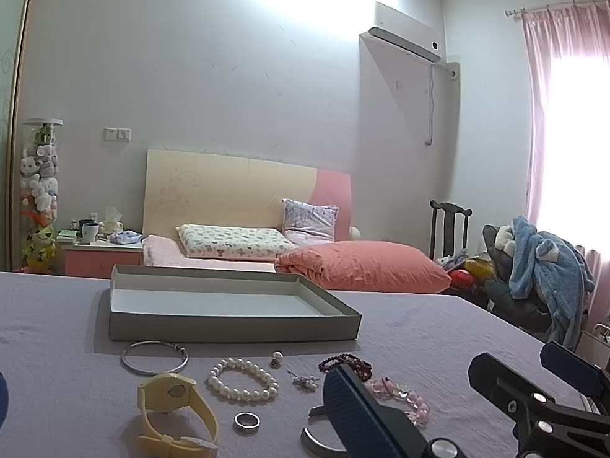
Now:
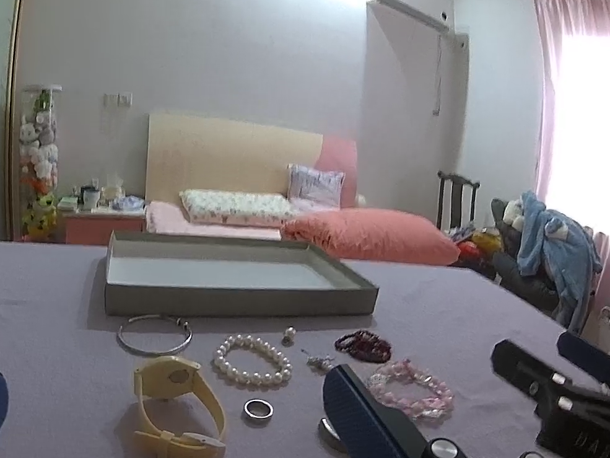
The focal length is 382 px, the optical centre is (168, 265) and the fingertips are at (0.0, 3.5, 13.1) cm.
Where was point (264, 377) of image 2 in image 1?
[253, 394]
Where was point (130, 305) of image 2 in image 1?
[132, 332]
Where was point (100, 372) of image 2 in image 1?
[106, 389]
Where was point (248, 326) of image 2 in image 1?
[239, 351]
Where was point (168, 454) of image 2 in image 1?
[168, 456]
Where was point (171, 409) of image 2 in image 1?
[170, 420]
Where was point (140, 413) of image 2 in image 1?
[143, 422]
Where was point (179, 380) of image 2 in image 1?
[177, 394]
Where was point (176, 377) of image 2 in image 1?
[174, 392]
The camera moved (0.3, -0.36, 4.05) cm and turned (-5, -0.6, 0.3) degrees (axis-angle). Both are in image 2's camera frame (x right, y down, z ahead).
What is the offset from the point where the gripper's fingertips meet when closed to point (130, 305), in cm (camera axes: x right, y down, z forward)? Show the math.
In image 1: (132, 332)
Lens distortion: small
Corrected for the turn = (132, 332) rotated by (5, 0.6, -0.3) degrees = (137, 298)
Disparity in x = 137 - 130 = 7 px, too small to triangulate
Estimated depth ≈ 38.6 cm
Right of the camera = (x - centre x) · depth / focal length = (130 - 168) · 38.6 / 382 = -3.8 cm
Down from the camera = (y - centre y) · depth / focal length = (305 - 265) · 38.6 / 382 = 4.0 cm
Offset = (right, down, depth) - fingertips = (-3.8, 4.0, 38.6) - (0.0, 3.5, 13.1) = (-3.8, 0.5, 25.5) cm
Between the fingers? no
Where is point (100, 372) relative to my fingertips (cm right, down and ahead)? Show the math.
In image 1: (106, 389)
Lens distortion: too large to triangulate
Estimated depth ≈ 29.4 cm
Right of the camera ≈ -5.4 cm
Down from the camera ≈ 8.6 cm
Offset = (right, down, depth) - fingertips = (-5.4, 8.6, 29.4) - (0.0, 3.5, 13.1) = (-5.4, 5.1, 16.3) cm
Between the fingers? no
